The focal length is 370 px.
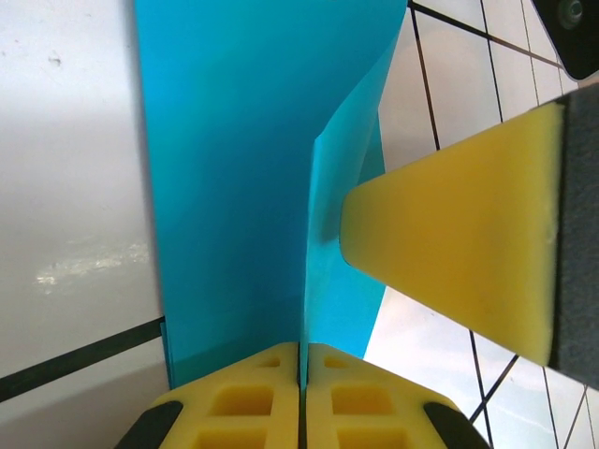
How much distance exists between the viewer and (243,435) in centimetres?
5.9

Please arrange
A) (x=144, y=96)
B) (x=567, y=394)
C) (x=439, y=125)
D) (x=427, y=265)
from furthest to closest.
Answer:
(x=567, y=394), (x=439, y=125), (x=144, y=96), (x=427, y=265)

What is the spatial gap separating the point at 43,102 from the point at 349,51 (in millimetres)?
102

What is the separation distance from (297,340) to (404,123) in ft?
0.34

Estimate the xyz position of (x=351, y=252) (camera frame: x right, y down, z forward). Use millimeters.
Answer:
(11, 5, 79)

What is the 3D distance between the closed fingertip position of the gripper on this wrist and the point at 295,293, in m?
0.02

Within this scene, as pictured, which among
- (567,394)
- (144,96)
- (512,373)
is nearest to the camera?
(144,96)

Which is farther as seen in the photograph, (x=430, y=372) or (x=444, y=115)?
(x=444, y=115)

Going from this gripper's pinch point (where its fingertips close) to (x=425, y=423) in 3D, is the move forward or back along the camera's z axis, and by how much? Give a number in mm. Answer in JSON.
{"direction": "back", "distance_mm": 35}

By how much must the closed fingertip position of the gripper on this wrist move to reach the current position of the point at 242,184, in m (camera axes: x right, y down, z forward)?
(-0.016, -0.045, 0.005)

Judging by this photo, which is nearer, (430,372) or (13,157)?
(13,157)

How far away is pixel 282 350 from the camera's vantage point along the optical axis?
85 millimetres

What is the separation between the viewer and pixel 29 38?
6.9cm

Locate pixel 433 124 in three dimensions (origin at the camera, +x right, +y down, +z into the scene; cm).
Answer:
(6.5, -4.9, 17.7)

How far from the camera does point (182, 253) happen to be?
86 millimetres

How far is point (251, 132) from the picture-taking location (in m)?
0.10

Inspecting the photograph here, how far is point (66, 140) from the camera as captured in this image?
7.2cm

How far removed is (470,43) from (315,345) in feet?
0.70

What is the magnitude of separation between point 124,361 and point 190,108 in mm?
59

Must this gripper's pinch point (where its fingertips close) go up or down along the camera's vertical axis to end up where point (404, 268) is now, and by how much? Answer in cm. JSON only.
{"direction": "up", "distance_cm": 2.7}

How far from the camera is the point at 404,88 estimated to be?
0.16 meters

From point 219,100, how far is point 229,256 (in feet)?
0.13

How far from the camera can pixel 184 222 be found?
0.09m

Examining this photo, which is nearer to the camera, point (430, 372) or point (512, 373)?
point (430, 372)

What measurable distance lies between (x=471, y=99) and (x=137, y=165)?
197 mm

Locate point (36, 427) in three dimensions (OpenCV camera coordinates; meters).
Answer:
(-0.046, 0.036, 0.065)

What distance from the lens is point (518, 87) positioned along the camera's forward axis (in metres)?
0.28
